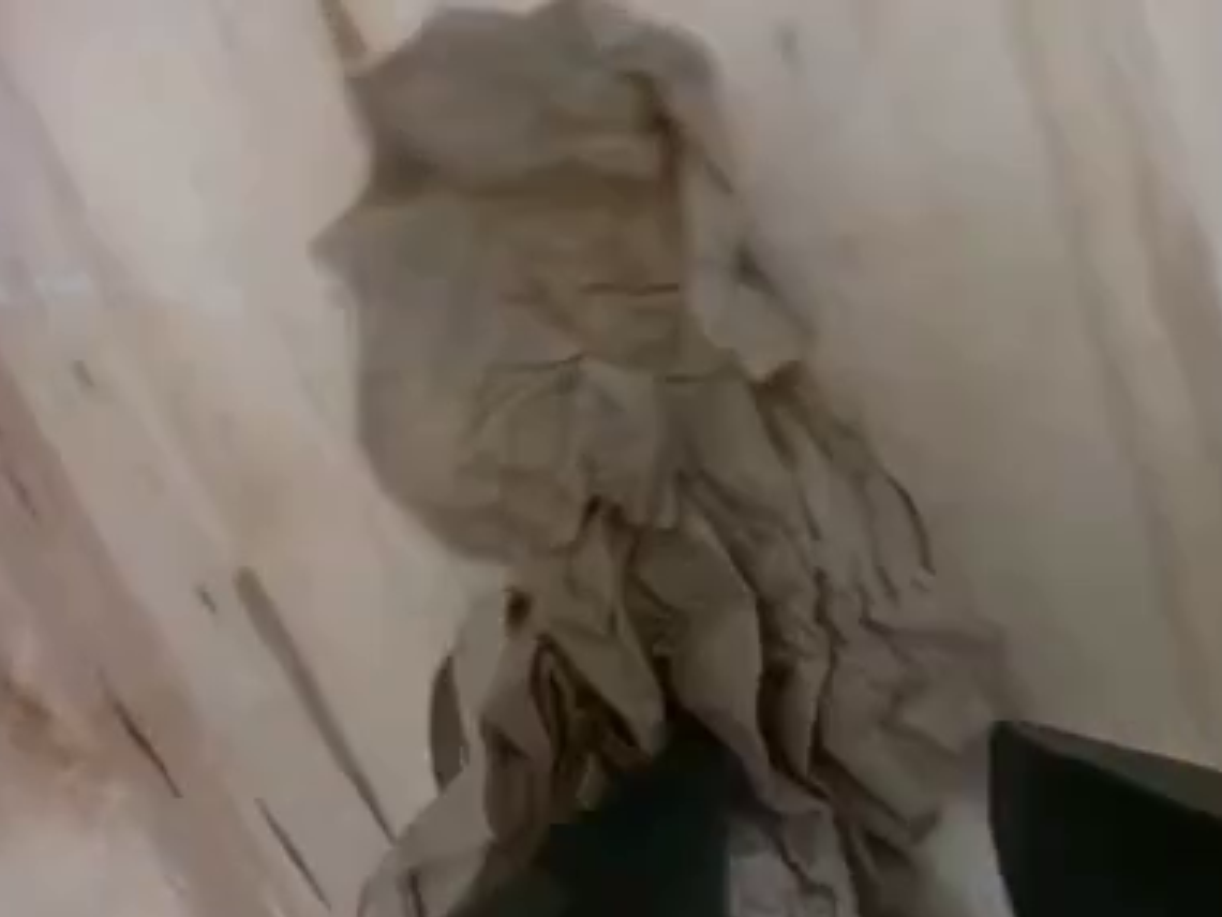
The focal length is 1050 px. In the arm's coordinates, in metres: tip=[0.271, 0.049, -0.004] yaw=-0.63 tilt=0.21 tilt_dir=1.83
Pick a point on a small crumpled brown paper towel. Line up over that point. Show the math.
Small crumpled brown paper towel: at (628, 419)
Going straight down, the gripper lands at: (861, 764)
Error right in the image ≈ -0.022 m
Error up in the image ≈ 0.036 m
Image right, in the arm's axes = (cos(yaw), sin(yaw)) = (cos(-0.63), sin(-0.63)) = (0.808, -0.589)
Image up, in the arm's axes = (-sin(yaw), cos(yaw)) = (0.589, 0.808)
Move = error right · image right + error up · image up = -0.022 · (0.808, -0.589) + 0.036 · (0.589, 0.808) = (0.003, 0.042) m
Goal = tip + move = (0.271, 0.049) + (0.003, 0.042) = (0.274, 0.091) m
Distance to move = √(0.003² + 0.042²) = 0.042 m
Lined up before moving (within 0.02 m)? 0.042 ≥ 0.02, so no
